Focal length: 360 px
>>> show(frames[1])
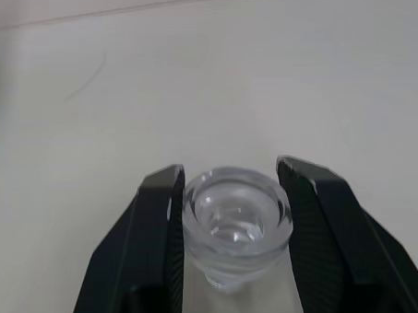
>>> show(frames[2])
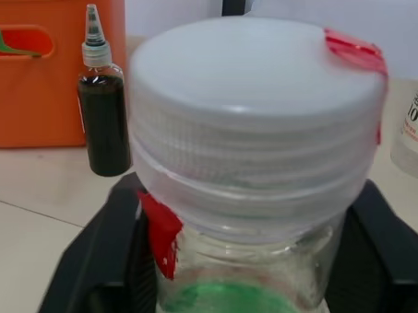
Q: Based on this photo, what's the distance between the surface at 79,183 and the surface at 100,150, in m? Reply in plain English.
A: Roughly 0.036m.
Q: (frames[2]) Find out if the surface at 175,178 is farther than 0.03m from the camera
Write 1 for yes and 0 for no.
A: 1
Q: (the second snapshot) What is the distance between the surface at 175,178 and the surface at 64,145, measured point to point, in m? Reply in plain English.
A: 0.319m
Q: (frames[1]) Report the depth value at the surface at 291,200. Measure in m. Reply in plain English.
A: 0.087m or so.
